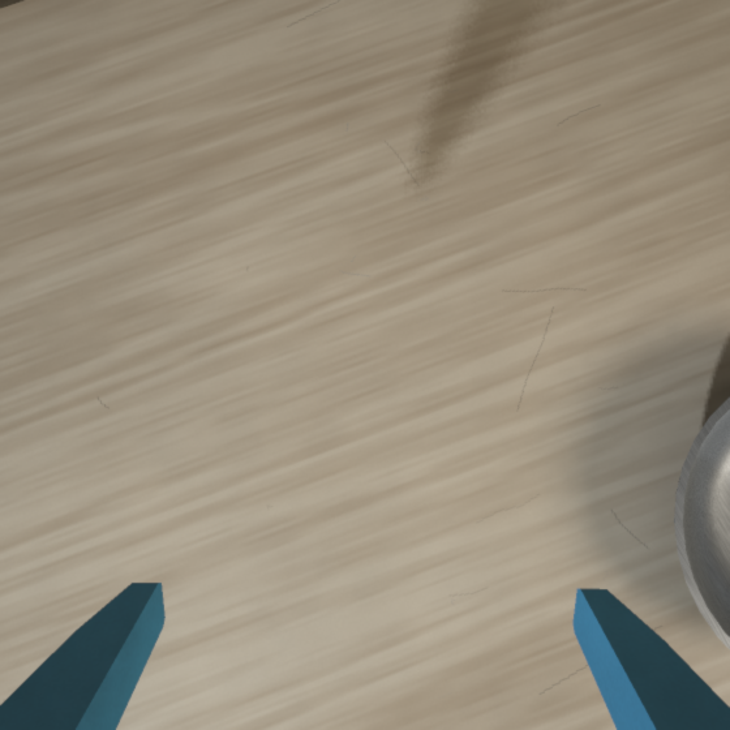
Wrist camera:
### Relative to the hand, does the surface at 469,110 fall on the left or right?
right

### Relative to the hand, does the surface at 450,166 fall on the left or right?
right

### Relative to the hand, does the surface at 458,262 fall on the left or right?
right

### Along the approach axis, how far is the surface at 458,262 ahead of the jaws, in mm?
122 mm

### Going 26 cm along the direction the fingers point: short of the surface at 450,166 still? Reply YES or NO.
NO

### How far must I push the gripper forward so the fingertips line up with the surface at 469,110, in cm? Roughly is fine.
15 cm

